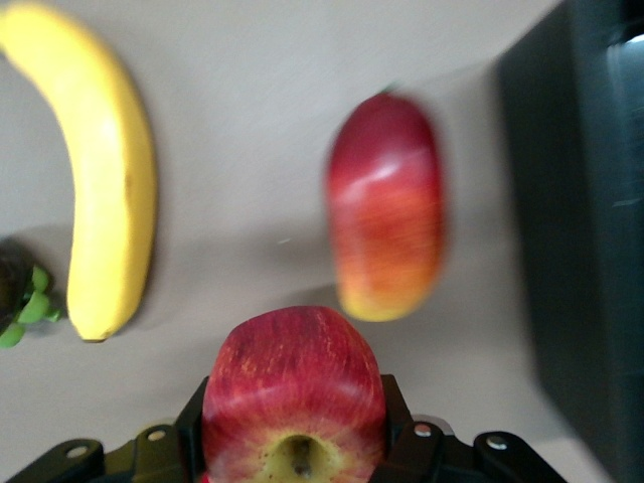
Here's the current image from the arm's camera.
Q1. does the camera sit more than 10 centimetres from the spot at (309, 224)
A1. yes

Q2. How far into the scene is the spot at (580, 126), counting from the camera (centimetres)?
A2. 14.8 centimetres

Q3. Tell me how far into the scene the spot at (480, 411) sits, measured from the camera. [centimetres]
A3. 26.7 centimetres

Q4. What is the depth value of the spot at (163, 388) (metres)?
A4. 0.262 metres

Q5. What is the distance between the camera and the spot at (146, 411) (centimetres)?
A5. 26.5 centimetres

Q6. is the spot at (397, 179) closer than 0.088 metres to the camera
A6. no

